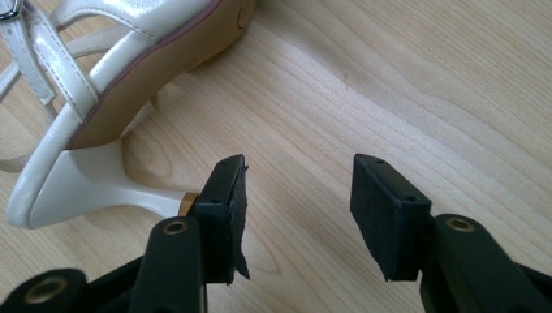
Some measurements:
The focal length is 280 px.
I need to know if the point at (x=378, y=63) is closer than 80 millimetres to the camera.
no
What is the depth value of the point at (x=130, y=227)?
The point at (x=130, y=227) appears at a camera distance of 150 millimetres.
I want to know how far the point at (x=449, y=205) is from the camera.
The z-distance from the camera to the point at (x=449, y=205) is 145 millimetres.
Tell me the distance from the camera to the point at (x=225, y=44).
The camera depth at the point at (x=225, y=44) is 139 millimetres.
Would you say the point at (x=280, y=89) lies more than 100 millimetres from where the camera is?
yes
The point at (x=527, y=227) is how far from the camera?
From the viewpoint of this photo, the point at (x=527, y=227) is 141 millimetres away.
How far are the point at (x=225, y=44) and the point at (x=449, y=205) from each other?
Between the point at (x=225, y=44) and the point at (x=449, y=205), the distance is 139 millimetres.
